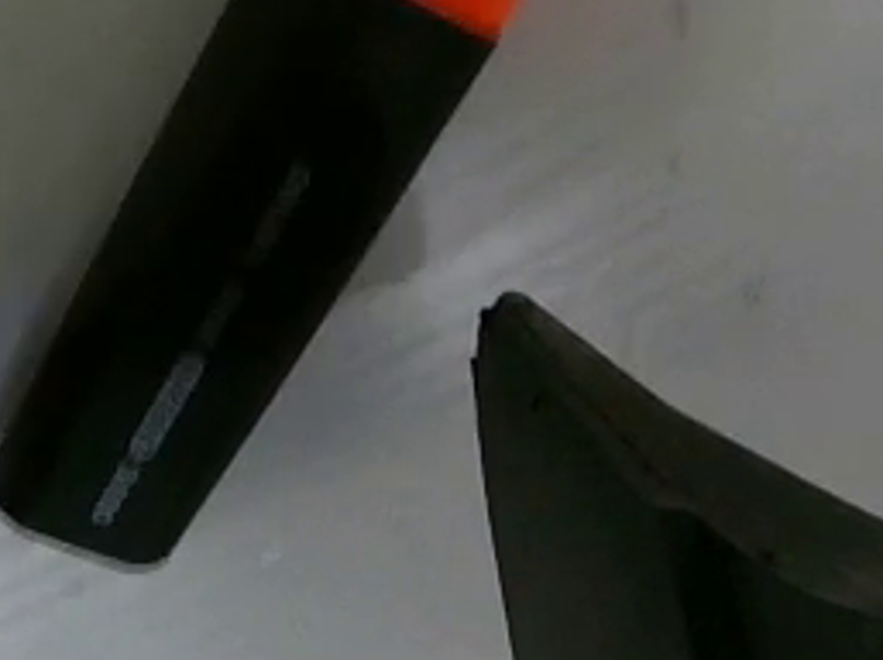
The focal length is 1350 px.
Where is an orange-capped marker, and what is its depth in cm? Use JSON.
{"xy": [304, 111], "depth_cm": 13.7}
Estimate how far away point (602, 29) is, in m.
0.15
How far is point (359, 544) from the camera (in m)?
0.17
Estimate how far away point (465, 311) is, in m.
0.16
